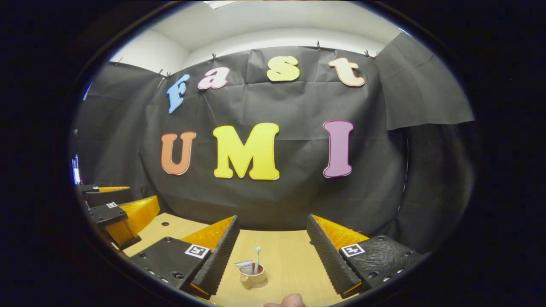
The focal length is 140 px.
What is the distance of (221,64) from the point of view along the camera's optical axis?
73.0 cm

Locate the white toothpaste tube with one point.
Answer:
(244, 265)

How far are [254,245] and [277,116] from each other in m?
0.725

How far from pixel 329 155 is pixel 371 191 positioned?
34.2cm

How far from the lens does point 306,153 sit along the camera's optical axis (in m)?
0.616

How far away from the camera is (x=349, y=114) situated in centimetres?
61.2

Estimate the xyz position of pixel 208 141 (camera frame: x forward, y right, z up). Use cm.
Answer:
(66.5, -34.6, 9.7)

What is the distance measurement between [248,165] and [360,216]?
2.236 ft

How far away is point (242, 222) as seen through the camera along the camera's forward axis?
650 millimetres

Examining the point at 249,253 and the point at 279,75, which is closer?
the point at 249,253

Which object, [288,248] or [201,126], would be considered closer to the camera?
[288,248]

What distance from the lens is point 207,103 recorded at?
0.688 meters

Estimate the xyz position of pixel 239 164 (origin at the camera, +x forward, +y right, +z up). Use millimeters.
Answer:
(643, -163, -40)

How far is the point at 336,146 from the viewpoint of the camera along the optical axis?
0.600m

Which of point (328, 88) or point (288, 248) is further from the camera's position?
point (328, 88)

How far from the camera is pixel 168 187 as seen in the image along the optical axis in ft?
2.114

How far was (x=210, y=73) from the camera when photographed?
72.0 centimetres

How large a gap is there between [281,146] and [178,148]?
60.6 centimetres
